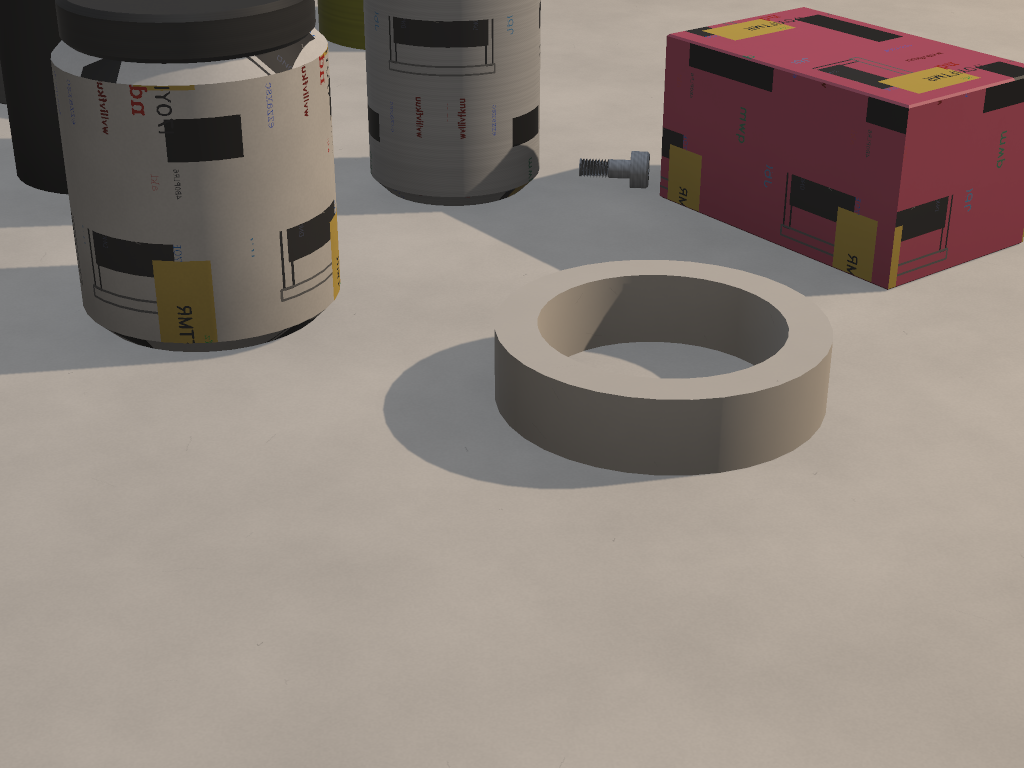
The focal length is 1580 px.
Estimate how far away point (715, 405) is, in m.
0.44
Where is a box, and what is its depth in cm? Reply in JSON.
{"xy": [846, 142], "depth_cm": 56.0}
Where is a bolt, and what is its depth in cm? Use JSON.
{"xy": [620, 168], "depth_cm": 65.5}
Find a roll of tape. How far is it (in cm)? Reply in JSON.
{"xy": [658, 409], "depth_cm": 43.6}
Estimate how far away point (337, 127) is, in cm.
73.5
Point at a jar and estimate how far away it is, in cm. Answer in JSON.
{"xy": [198, 168], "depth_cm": 48.4}
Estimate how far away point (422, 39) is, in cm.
60.6
